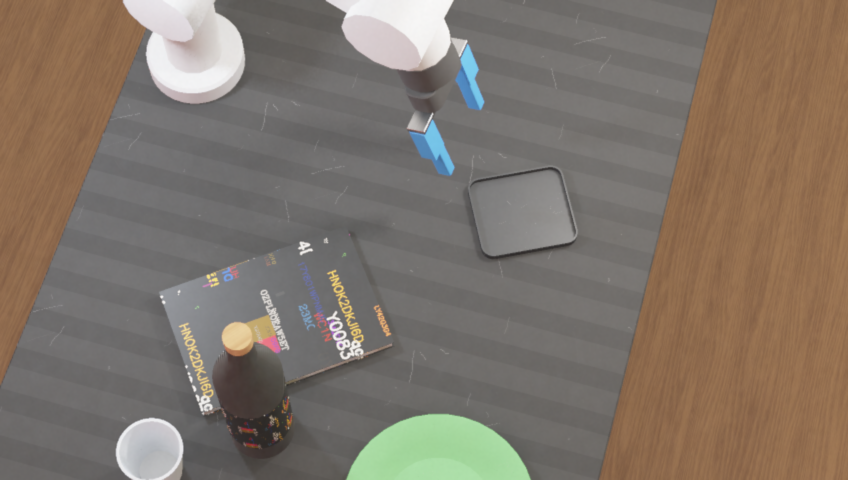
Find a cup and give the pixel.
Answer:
(151,451)

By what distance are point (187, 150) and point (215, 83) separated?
9.2 cm

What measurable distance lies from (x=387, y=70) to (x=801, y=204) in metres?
1.013

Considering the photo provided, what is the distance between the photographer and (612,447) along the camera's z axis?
8.819 feet

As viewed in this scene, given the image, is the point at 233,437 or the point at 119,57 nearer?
the point at 233,437

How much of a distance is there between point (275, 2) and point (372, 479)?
66.4 centimetres

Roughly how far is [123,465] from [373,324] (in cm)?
34.1

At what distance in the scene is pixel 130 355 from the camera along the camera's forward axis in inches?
78.31

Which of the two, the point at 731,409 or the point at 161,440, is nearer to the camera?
the point at 161,440

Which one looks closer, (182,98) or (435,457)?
(435,457)

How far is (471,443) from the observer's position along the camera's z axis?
1932 millimetres

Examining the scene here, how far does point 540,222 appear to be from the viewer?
2.059 meters

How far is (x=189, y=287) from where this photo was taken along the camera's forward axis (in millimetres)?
2010

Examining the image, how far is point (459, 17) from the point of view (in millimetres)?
2184

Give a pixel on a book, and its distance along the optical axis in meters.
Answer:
[282,311], 1.998 meters

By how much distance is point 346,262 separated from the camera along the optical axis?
2.024m

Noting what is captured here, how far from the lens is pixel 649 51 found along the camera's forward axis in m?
2.163

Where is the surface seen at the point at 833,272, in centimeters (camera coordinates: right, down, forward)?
(69.3, 5.5, 281.5)

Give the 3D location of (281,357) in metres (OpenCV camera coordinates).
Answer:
(-0.169, 0.139, 1.974)
